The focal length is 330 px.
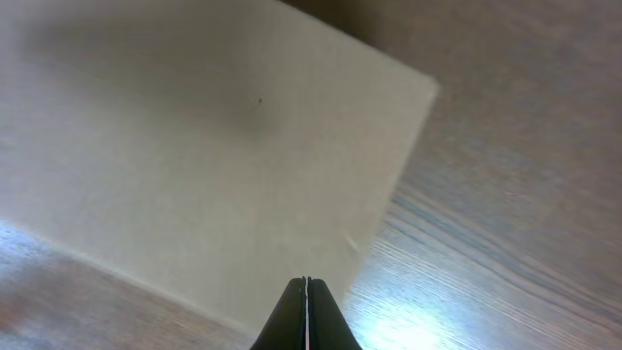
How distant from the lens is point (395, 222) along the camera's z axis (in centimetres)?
26.8

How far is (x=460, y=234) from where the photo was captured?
0.880ft

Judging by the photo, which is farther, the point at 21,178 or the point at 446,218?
the point at 446,218

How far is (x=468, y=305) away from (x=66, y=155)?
0.305 metres

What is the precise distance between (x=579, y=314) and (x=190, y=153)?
0.342 meters

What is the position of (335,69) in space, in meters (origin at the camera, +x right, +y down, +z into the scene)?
(0.011, -0.048, 0.146)

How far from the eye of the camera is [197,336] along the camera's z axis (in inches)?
11.51

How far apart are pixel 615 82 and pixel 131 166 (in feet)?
1.079

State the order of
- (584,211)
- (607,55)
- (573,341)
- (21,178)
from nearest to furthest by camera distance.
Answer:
(21,178) → (607,55) → (584,211) → (573,341)

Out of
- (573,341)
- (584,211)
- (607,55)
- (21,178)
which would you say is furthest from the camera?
(573,341)

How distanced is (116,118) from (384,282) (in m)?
0.234

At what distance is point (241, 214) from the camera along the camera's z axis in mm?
137

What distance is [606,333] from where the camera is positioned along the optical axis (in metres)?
0.282

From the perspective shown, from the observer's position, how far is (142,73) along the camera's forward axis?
136 millimetres

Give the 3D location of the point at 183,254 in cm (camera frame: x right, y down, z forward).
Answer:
(-5.3, 3.3, 13.4)

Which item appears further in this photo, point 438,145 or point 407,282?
point 407,282

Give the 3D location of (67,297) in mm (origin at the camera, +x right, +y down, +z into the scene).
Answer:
(-220, 110, 288)

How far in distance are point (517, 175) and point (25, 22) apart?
0.316 metres

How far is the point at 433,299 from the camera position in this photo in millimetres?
280

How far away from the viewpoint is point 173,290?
0.435 feet

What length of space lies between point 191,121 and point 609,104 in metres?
0.300

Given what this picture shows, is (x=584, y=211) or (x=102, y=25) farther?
(x=584, y=211)

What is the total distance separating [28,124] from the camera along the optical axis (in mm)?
130
